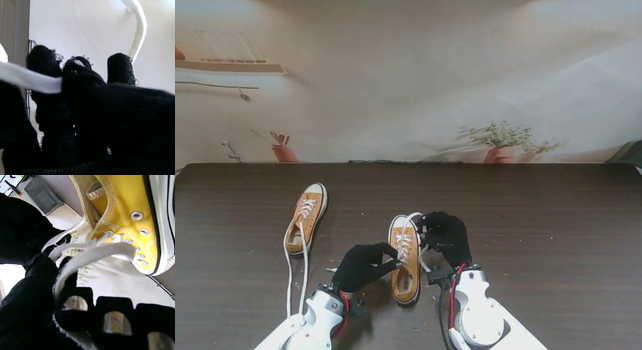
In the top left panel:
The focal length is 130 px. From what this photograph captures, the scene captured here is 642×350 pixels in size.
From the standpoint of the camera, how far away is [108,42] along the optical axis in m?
0.424

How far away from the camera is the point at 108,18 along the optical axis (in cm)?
43.0

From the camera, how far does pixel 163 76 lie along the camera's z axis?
0.426m

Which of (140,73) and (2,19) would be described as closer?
(2,19)

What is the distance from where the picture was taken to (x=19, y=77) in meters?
0.078

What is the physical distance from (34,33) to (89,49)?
18.7 centimetres

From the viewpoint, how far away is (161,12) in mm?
453

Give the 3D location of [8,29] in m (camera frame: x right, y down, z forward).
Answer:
(-0.196, -0.144, 0.321)

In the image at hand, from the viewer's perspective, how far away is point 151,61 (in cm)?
42.8

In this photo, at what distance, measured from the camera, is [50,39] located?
423mm

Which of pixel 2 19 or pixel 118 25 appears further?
pixel 118 25

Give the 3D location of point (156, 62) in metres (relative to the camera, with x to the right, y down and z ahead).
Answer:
(0.217, -0.078, 0.429)

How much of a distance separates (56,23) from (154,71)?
34.5 centimetres

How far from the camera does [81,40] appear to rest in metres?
0.422

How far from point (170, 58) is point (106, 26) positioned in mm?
225

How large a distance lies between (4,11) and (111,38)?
29.9cm

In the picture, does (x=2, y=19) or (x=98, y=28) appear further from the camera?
(x=98, y=28)

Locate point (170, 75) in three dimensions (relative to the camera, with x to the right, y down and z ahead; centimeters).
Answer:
(25.8, -3.9, 42.8)

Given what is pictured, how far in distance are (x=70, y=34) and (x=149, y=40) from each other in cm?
25.1

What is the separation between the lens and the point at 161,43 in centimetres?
43.6

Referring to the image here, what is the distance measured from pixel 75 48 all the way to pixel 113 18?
0.157 metres
